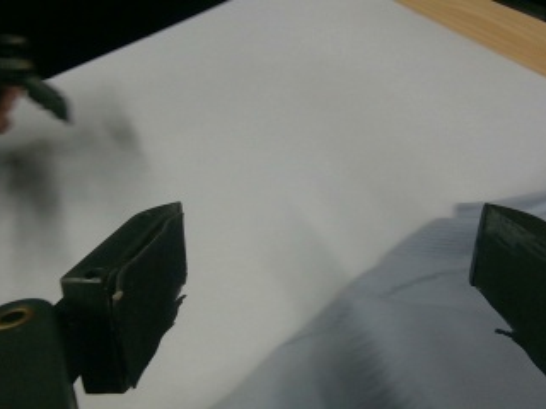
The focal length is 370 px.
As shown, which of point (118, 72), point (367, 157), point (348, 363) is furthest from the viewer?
point (118, 72)

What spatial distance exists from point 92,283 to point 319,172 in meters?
0.234

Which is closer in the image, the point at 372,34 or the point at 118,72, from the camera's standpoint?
the point at 372,34

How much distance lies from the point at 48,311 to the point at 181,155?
0.902ft

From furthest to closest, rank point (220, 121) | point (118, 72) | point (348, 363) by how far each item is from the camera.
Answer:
point (118, 72)
point (220, 121)
point (348, 363)

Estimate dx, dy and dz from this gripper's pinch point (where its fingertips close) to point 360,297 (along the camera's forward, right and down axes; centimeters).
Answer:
(8.7, 3.3, 4.4)

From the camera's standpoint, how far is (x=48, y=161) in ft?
1.188

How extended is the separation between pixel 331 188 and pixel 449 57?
0.603ft

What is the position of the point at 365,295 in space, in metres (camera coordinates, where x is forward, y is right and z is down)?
(0.199, 0.051, 0.050)

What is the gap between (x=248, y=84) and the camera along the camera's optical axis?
372 millimetres

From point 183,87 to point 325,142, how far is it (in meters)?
0.176

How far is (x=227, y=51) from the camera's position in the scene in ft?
1.363

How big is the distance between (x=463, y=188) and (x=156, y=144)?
260 mm

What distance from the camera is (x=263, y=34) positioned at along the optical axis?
0.422m

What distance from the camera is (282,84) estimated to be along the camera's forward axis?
36.1 centimetres

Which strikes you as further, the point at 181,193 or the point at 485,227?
the point at 181,193

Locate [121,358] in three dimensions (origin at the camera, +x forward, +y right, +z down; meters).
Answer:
(0.068, -0.027, 0.028)

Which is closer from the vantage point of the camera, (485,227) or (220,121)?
(485,227)

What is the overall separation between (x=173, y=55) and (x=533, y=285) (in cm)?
44.2

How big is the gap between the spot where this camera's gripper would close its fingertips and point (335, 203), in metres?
0.156

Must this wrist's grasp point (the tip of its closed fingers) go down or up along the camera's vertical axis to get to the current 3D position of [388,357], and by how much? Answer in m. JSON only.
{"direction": "down", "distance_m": 0.070}

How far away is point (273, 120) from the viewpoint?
33.2cm

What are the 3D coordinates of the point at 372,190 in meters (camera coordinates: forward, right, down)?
(0.264, 0.072, -0.011)

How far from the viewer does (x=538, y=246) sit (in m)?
0.072

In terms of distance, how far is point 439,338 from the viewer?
0.182 metres

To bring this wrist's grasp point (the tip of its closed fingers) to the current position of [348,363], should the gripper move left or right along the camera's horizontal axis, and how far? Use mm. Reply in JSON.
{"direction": "right", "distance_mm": 24}

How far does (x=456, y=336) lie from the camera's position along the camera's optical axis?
181 millimetres
